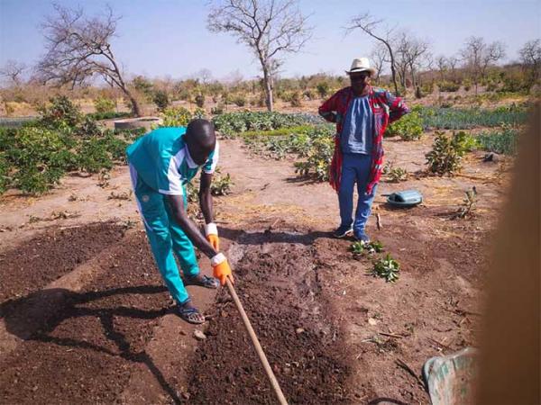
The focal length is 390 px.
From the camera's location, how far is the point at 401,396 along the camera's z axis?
2381 mm

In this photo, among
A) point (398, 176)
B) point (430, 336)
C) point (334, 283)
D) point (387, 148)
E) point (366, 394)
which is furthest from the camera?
point (387, 148)

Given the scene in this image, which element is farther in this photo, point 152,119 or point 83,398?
point 152,119

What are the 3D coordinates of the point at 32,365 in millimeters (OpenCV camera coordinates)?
(-1681, 1154, 2764)

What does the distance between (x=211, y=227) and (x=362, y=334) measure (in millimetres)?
1394

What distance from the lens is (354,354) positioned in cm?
270

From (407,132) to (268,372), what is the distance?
10.1 metres

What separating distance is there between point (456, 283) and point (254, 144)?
869 centimetres

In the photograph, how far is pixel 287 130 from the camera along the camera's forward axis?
13703 millimetres

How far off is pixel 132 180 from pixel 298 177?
494cm

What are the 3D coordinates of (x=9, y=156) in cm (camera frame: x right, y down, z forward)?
(-629, -112, 945)

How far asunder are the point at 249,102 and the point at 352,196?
27749 millimetres

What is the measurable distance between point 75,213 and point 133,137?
716 cm

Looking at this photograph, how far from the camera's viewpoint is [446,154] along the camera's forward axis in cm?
712

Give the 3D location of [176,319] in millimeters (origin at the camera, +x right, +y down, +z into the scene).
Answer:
(-769, 953, 3201)

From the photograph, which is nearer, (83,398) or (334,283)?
(83,398)

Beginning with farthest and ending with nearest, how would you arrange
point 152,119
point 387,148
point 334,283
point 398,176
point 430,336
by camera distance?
point 152,119 → point 387,148 → point 398,176 → point 334,283 → point 430,336

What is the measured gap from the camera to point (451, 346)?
9.11ft

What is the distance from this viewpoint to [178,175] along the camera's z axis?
8.59ft

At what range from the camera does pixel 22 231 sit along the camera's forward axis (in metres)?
5.52

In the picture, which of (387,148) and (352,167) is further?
(387,148)

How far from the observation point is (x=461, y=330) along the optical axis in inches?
116

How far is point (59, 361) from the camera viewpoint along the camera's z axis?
2.79 meters
